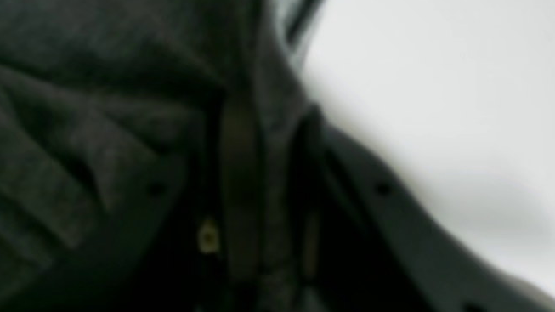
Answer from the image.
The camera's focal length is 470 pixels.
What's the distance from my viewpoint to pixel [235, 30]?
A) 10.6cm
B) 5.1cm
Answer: A) 10.6cm
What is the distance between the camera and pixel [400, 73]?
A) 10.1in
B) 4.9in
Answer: B) 4.9in
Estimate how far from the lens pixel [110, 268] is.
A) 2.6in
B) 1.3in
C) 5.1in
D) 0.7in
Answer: A) 2.6in
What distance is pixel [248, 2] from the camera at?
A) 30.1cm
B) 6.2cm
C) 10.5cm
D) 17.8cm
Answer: C) 10.5cm
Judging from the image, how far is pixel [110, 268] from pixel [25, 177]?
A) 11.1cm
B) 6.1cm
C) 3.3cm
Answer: B) 6.1cm
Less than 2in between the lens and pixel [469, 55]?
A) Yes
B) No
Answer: B) No
